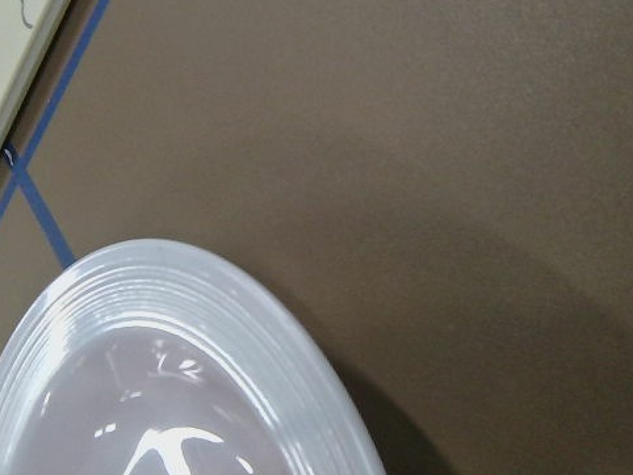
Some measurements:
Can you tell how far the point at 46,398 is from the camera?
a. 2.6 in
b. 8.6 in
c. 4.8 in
b
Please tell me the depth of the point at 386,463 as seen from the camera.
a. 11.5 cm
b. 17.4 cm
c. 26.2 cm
b
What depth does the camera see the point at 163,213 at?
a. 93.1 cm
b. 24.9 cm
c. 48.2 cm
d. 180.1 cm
b
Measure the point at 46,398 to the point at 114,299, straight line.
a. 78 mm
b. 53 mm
b
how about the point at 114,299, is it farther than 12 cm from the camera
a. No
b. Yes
b
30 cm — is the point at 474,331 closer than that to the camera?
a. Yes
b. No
a
